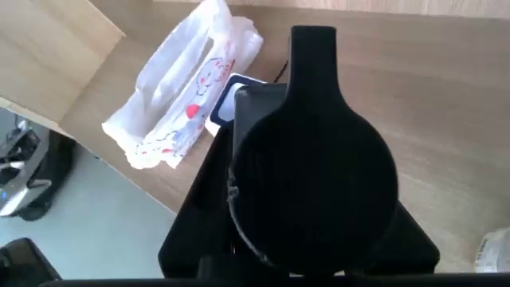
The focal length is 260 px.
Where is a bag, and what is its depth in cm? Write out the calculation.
Pixel: (181, 68)
Edge pixels: (128, 160), (232, 17)
Span in the image = sqrt((232 - 128)^2 + (160 - 17)^2) = 177 px
Physical span ≈ 33.7 cm
Depth = focal length * physical span / span in the image = 260 * 33.7 / 177 = 49.5 cm
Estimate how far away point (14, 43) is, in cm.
61.2
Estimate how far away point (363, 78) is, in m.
0.434
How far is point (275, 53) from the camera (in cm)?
53.3
